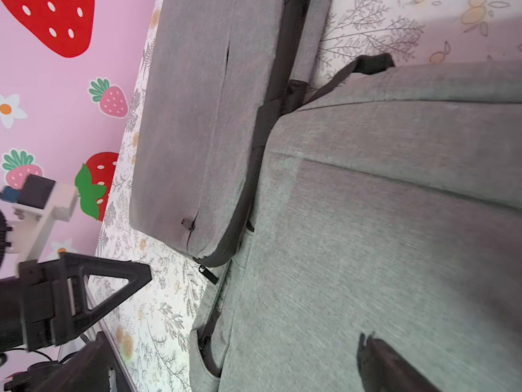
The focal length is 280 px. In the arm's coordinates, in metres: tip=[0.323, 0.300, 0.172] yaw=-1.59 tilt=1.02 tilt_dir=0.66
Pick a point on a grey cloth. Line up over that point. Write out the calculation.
Grey cloth: at (446, 221)
Spot straight below the gripper: (348, 332)
Error right in the picture ≈ 0.053 m
Error up in the picture ≈ 0.048 m
Picture right, in the arm's axes = (cos(yaw), sin(yaw)) = (cos(-1.59), sin(-1.59)) = (-0.019, -1.000)
Picture up, in the arm's axes = (-sin(yaw), cos(yaw)) = (1.000, -0.019)
Move = error right × picture right + error up × picture up = 0.053 × (-0.019, -1.000) + 0.048 × (1.000, -0.019) = (0.047, -0.054) m
New position = tip + move = (0.323, 0.300) + (0.047, -0.054) = (0.370, 0.246) m
Distance to move = √(0.047² + (-0.054)²) = 0.072 m
Lined up already (within 0.02 m)? 0.072 ≥ 0.02, so no
